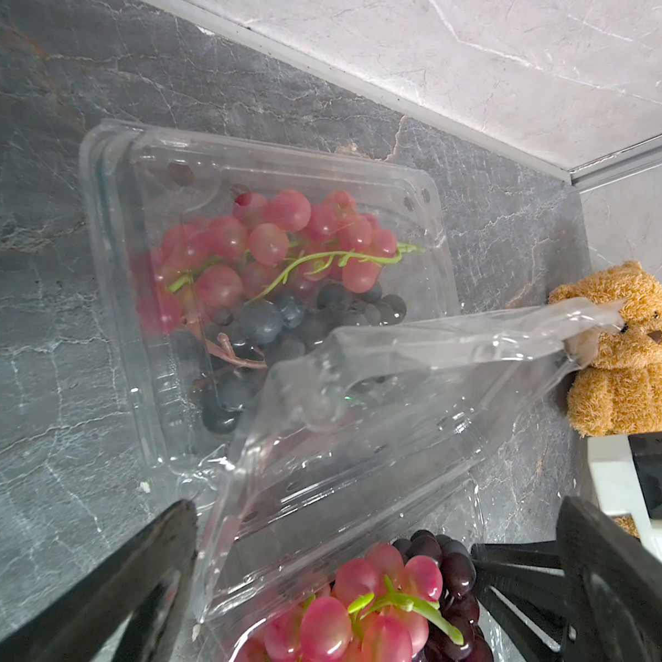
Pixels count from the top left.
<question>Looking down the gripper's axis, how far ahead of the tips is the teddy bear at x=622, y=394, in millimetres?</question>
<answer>291 mm</answer>
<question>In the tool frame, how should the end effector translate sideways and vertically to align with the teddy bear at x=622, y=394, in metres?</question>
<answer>0.288 m right; 0.187 m down</answer>
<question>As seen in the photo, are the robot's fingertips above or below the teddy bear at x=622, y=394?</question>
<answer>below</answer>
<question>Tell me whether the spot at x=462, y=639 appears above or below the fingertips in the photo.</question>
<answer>below</answer>
